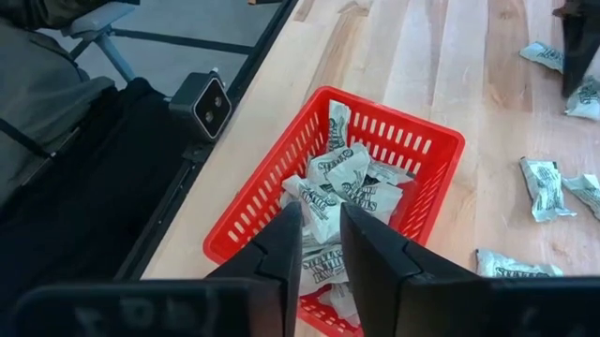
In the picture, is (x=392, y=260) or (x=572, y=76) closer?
(x=392, y=260)

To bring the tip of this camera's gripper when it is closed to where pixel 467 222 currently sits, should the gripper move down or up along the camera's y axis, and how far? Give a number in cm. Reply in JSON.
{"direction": "down", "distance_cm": 2.3}

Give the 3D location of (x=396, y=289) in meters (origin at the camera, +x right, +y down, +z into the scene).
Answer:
(0.021, 0.026, 0.065)

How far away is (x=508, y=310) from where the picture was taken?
3.7cm

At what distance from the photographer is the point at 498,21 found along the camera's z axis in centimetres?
34.4

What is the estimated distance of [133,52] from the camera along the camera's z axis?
1650 mm

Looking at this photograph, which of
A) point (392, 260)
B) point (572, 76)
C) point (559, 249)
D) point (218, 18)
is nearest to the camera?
point (392, 260)

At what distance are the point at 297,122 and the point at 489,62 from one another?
231 millimetres

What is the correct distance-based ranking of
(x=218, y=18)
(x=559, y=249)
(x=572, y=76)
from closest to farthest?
(x=559, y=249) → (x=572, y=76) → (x=218, y=18)

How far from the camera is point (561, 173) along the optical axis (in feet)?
0.798

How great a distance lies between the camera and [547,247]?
216 millimetres

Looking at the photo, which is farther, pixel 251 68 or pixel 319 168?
pixel 251 68

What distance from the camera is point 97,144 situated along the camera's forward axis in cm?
43.5

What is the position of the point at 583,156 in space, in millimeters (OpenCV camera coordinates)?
(234, -9, 249)

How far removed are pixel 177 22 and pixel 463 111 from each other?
6.138 ft

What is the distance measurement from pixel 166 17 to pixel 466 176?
2.015 m

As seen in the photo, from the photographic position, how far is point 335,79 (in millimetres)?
321

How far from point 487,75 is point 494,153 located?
9.5 cm

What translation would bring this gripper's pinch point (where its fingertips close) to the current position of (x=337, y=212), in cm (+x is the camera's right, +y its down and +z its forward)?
(1.6, 1.2, 9.8)

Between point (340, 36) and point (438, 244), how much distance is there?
25.3 cm

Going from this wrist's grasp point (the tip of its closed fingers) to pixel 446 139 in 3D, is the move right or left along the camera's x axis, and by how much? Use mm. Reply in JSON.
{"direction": "right", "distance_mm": 91}

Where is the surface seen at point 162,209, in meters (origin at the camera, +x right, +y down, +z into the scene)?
(-0.114, 0.035, 0.257)

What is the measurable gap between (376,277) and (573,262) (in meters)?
0.220

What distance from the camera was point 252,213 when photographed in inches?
8.30

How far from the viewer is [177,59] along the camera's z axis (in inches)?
62.21

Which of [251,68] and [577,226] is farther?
[251,68]

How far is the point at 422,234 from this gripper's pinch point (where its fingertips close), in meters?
0.090
